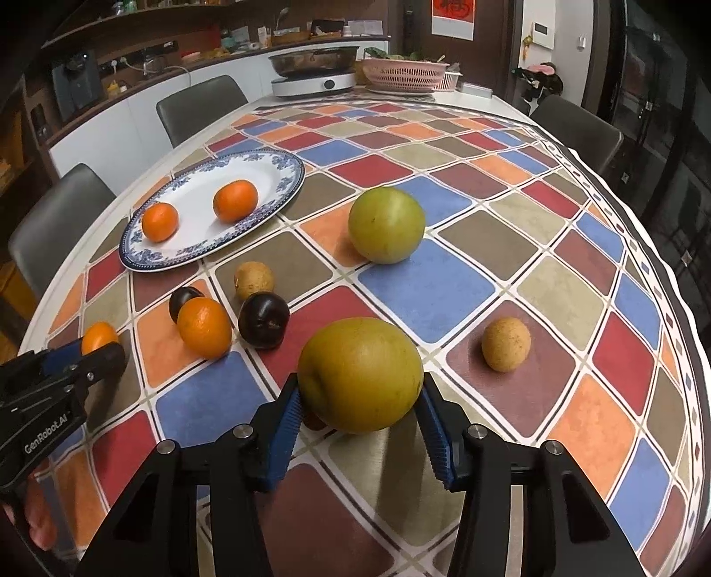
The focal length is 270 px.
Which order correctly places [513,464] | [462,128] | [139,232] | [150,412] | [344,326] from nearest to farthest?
[513,464]
[344,326]
[150,412]
[139,232]
[462,128]

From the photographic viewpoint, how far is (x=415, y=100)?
20.79 inches

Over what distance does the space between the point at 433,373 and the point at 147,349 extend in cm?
18.6

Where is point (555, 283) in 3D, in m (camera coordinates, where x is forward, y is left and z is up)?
(0.170, -0.149, 0.017)

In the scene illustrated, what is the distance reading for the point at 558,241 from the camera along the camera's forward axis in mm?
199

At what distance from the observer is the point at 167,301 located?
0.560 ft

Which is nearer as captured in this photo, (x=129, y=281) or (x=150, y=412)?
(x=150, y=412)

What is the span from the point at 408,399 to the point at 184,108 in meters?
0.988

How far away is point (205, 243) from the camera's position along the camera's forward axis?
192mm

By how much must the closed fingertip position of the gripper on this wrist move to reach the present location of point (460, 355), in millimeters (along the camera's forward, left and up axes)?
(12, -54, 10)

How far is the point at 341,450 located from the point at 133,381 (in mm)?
145

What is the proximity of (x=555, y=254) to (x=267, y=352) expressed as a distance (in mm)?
234

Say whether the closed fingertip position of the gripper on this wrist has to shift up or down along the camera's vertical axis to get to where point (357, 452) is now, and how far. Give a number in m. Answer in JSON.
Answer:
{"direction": "down", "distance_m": 0.031}

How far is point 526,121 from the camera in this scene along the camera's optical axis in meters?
0.502

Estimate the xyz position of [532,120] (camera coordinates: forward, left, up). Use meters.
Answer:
(0.524, -0.486, 0.522)

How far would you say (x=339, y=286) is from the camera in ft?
0.565

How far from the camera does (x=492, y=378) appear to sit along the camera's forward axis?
0.131 m

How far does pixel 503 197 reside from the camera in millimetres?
239

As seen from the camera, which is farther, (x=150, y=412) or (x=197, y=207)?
(x=197, y=207)

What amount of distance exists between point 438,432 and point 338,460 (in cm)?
5.8

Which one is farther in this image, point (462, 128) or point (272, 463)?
point (462, 128)

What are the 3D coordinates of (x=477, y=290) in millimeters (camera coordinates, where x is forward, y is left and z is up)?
(167, -77, 10)

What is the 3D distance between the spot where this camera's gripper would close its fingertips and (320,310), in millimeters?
53

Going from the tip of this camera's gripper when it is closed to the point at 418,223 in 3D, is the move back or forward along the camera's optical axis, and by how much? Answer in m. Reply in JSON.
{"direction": "forward", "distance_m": 0.027}

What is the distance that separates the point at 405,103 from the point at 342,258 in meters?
0.538

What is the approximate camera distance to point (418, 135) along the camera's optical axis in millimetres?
343

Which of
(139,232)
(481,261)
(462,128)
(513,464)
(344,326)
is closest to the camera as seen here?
(513,464)
